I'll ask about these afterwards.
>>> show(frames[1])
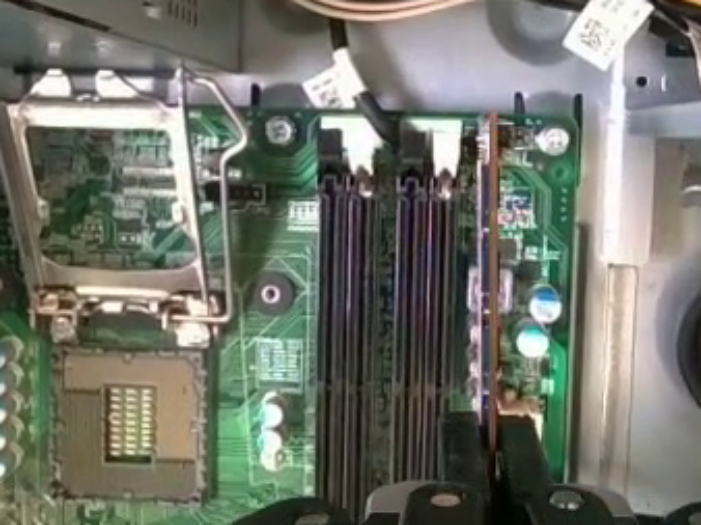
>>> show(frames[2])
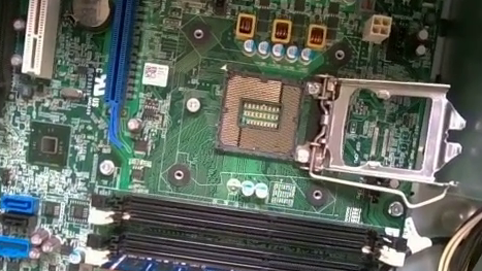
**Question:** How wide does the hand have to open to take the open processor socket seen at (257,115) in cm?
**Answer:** 4.0 centimeters

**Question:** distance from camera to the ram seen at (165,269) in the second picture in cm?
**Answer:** 20.5 centimeters

